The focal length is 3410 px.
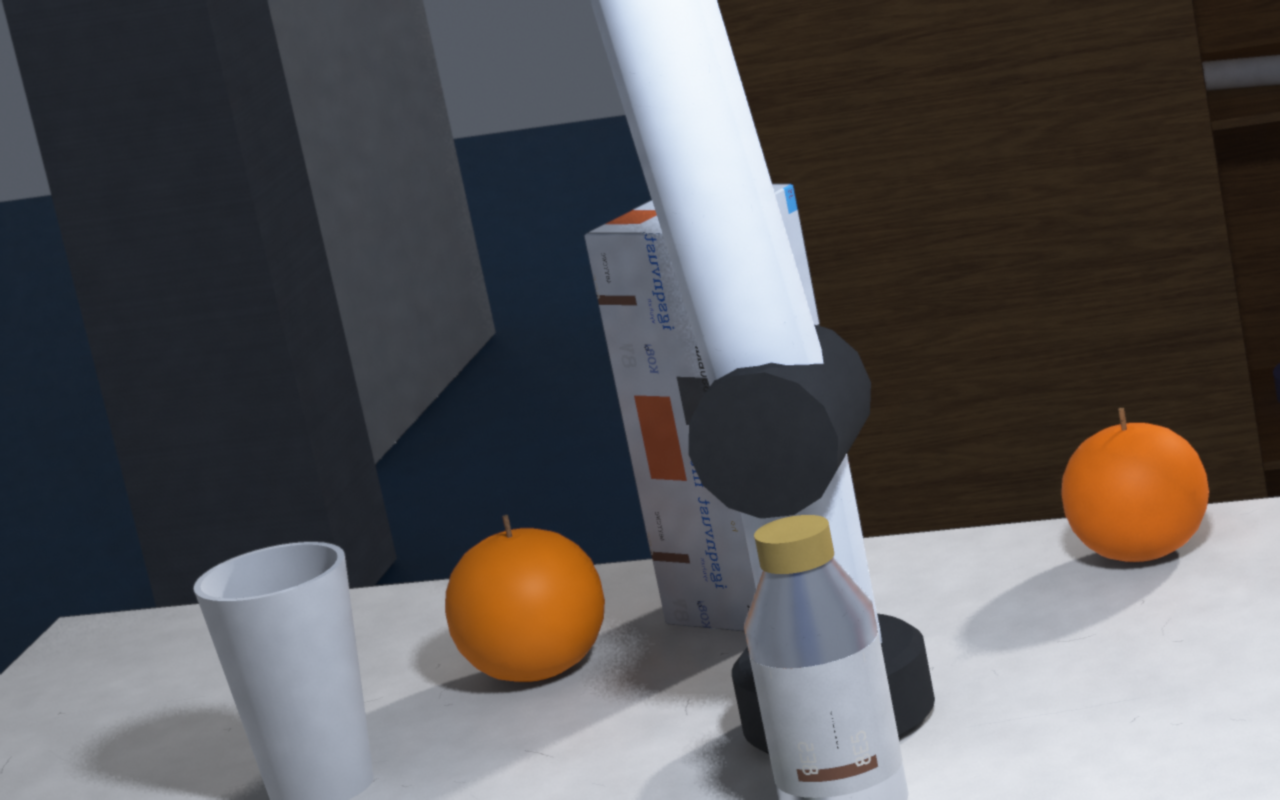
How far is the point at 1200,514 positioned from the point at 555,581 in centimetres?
29.5

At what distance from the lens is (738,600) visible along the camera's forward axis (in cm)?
158.1

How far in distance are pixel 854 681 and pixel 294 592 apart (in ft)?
0.839

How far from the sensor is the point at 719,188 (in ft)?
4.502

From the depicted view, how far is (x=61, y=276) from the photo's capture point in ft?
19.384

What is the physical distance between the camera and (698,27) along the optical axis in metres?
1.360

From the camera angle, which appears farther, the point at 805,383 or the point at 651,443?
the point at 651,443

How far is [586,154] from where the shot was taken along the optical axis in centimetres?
600.9

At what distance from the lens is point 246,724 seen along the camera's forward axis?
1.482 meters

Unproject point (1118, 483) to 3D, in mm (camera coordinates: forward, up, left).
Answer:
(1541, -38, -216)

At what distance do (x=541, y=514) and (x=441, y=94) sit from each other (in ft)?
3.067

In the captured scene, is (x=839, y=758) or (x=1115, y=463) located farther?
(x=1115, y=463)

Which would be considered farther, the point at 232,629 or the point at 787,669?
the point at 232,629

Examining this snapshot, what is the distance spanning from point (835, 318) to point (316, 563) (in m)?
1.457

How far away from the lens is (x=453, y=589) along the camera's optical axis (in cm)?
156.4

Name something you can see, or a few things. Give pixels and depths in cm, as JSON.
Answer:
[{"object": "bottle", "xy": [820, 671], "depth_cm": 133.7}]

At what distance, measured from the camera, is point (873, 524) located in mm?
2973

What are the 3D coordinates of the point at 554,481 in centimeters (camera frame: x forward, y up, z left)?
(426.0, -10.2, 10.7)
